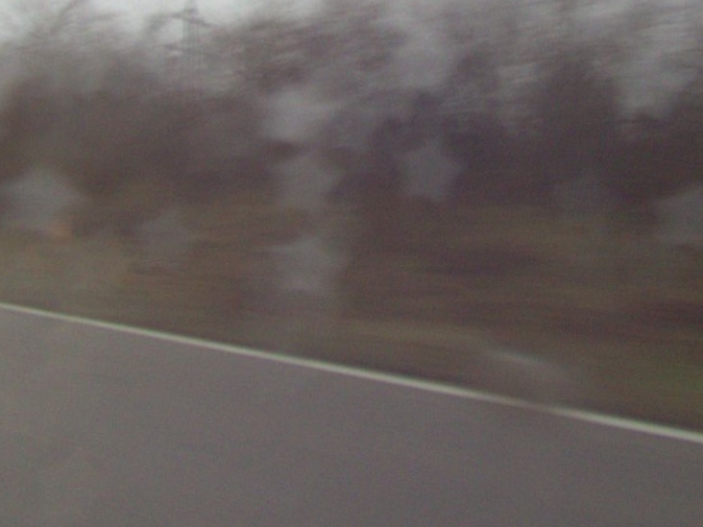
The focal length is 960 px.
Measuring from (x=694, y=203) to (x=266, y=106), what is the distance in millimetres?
7117

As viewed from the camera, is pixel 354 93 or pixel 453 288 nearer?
pixel 453 288

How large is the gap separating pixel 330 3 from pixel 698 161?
6.63 m

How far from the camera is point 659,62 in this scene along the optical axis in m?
10.0

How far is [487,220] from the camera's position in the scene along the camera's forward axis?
1091 centimetres

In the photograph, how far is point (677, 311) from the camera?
8.50m

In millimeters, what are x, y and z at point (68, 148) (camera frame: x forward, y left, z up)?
(17291, 5103, 2035)

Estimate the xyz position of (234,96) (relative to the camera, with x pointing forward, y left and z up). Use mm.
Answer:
(16375, 2017, 2800)

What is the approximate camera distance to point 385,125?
496 inches

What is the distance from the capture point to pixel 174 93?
617 inches

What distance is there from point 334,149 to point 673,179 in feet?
17.1

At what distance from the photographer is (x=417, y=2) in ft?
37.3

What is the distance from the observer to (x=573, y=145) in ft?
35.5

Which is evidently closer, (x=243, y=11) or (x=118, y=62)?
(x=118, y=62)

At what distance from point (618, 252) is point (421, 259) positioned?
2324 mm

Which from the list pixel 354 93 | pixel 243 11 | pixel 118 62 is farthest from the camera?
pixel 243 11

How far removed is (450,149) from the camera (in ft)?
38.9

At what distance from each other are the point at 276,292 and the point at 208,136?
179 inches

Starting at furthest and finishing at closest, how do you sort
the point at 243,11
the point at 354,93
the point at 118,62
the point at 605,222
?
1. the point at 243,11
2. the point at 118,62
3. the point at 354,93
4. the point at 605,222

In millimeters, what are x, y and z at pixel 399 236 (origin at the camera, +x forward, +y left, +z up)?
(11474, -571, 325)

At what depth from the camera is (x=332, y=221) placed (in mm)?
12464

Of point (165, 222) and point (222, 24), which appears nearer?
point (165, 222)

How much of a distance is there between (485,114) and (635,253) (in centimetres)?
291
